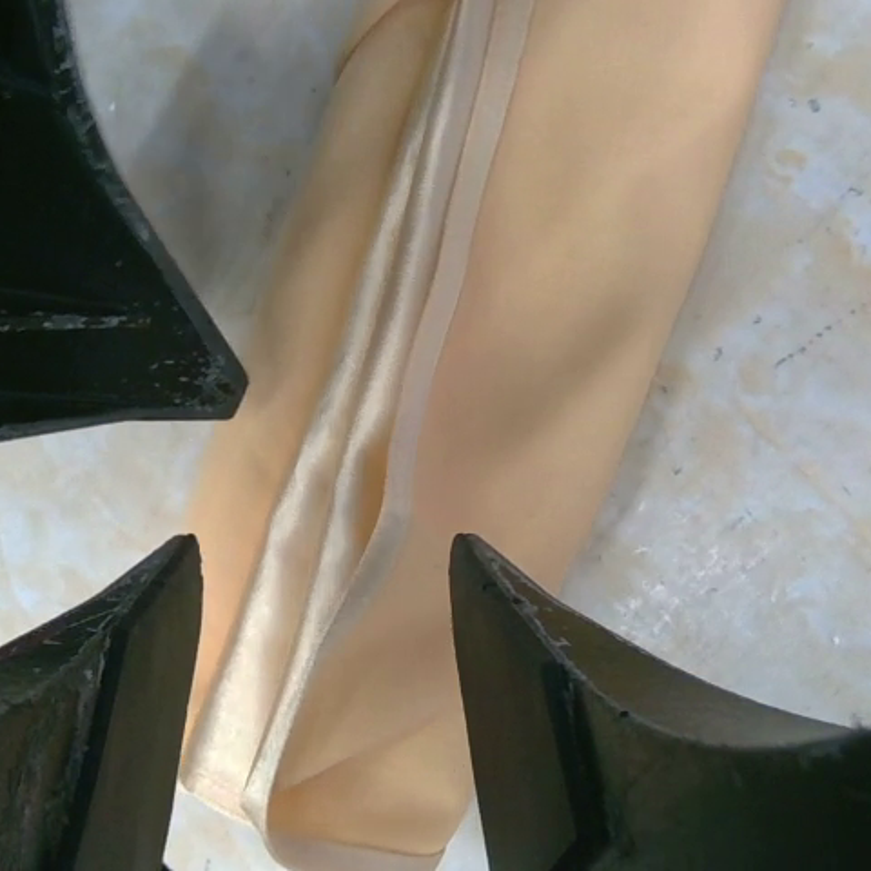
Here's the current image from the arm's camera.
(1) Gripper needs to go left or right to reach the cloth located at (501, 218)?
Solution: That's right.
